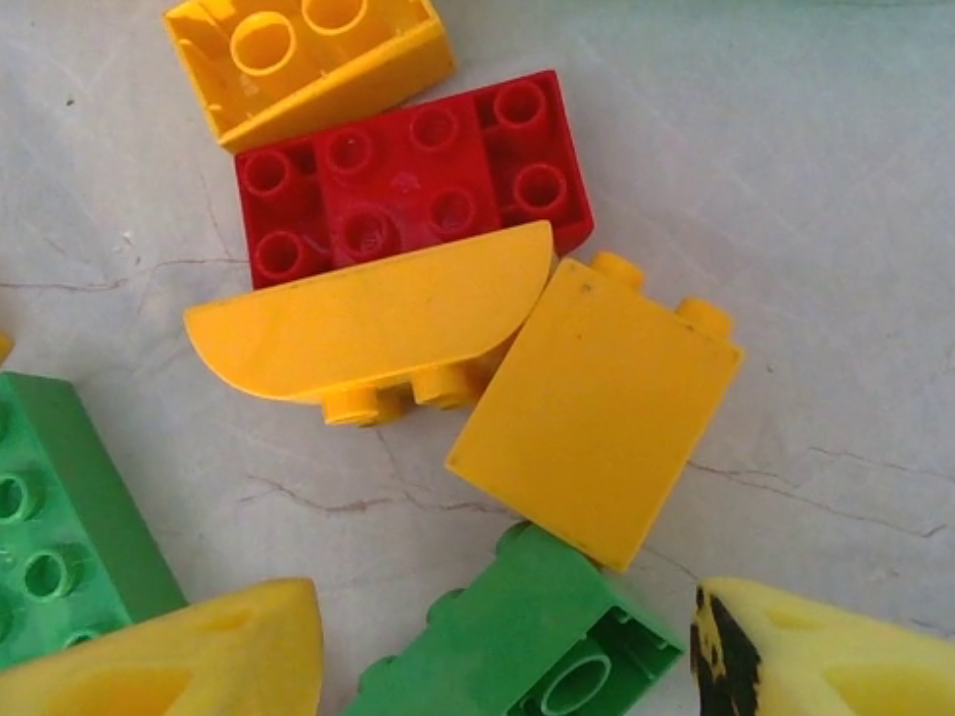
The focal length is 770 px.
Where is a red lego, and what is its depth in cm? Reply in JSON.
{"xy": [469, 163], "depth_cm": 14.0}
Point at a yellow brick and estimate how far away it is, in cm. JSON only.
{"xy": [587, 424], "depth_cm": 11.7}
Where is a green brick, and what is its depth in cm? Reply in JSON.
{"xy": [38, 556], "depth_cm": 13.5}
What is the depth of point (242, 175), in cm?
14.6
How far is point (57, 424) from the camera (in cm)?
15.2
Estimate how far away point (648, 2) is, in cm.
16.2
